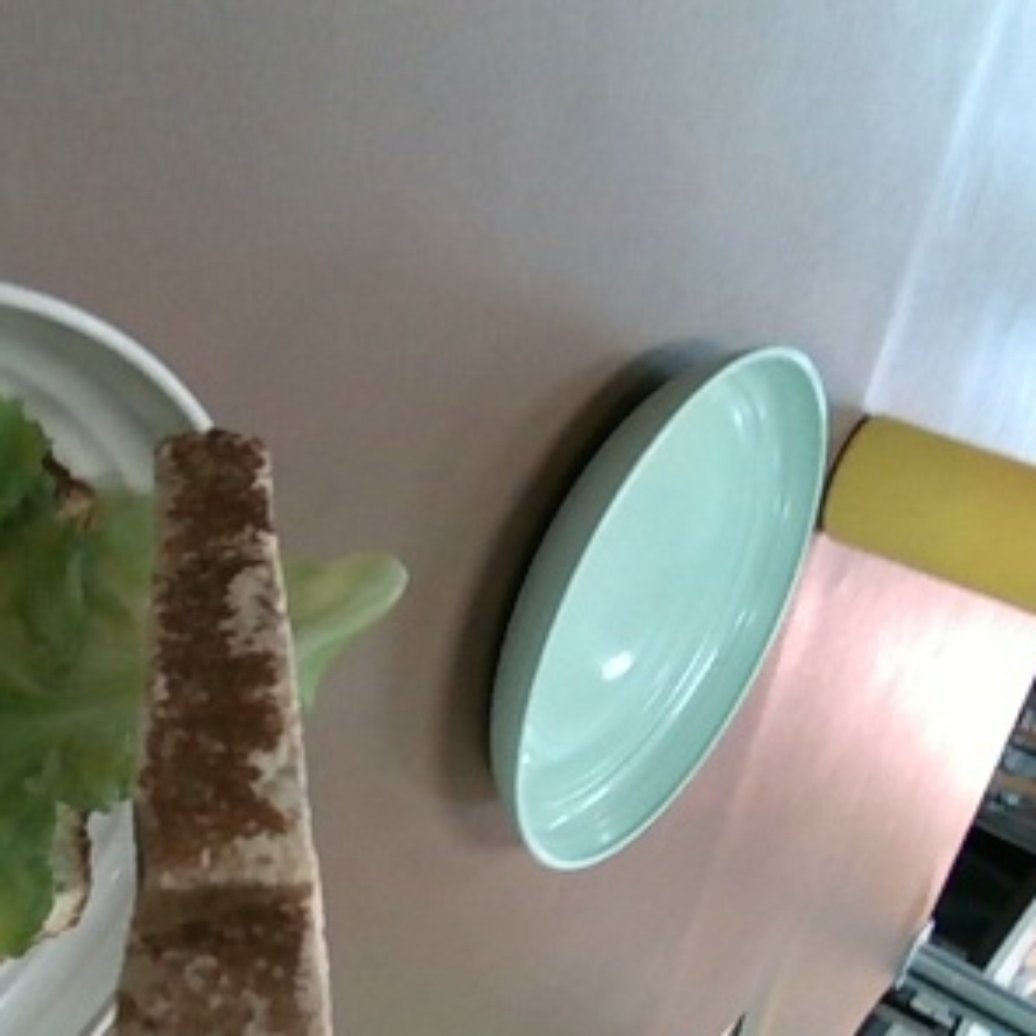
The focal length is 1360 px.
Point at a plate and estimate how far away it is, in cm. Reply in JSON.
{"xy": [656, 596], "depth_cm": 51.0}
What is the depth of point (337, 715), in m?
0.385
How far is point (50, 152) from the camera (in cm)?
23.9
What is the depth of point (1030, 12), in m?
0.578
